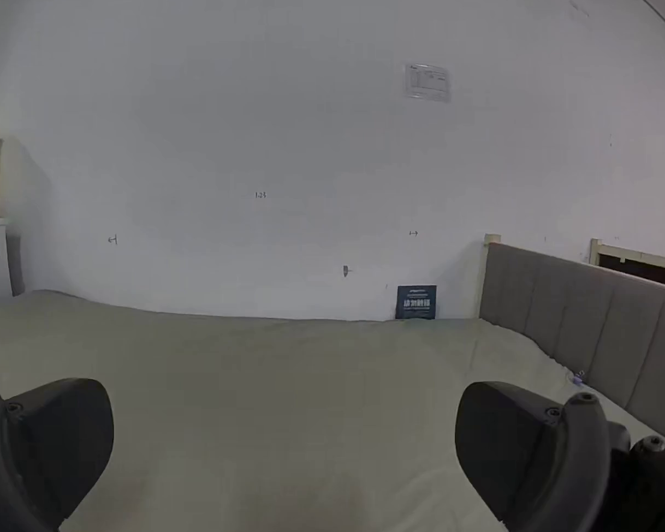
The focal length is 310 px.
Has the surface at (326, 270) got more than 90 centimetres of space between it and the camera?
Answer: yep
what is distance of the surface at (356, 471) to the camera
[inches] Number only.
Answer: 18.0
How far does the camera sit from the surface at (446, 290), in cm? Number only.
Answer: 129.3
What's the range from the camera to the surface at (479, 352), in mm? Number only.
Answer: 893
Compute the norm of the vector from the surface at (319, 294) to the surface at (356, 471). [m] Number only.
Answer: 0.807
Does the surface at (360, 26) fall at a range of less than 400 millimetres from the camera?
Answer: nope
